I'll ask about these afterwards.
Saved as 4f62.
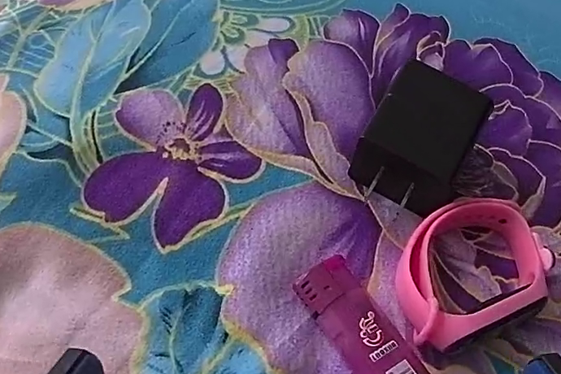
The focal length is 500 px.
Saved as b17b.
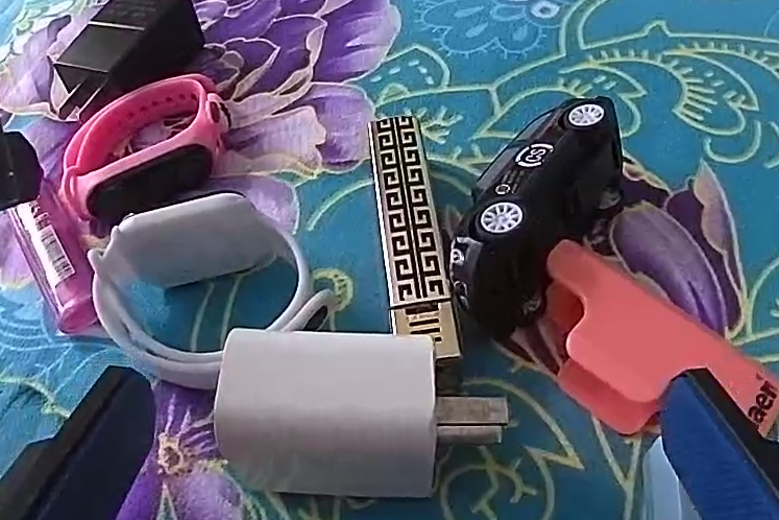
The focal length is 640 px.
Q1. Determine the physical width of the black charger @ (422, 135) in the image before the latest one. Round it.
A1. 4 cm

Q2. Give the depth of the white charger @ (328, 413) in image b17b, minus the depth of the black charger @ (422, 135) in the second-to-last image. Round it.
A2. -7 cm

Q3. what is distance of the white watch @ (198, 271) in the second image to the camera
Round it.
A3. 17 cm

